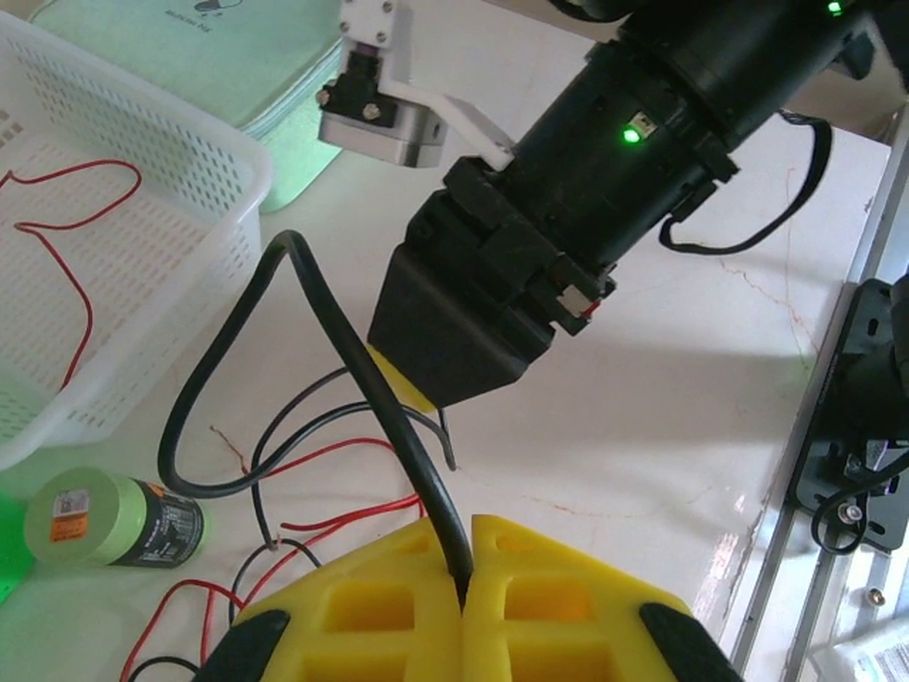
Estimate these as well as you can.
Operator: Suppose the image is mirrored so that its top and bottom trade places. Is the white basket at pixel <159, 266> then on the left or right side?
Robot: left
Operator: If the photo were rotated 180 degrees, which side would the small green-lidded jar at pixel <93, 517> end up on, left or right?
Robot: right
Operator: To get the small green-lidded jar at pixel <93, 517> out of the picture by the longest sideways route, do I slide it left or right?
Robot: right
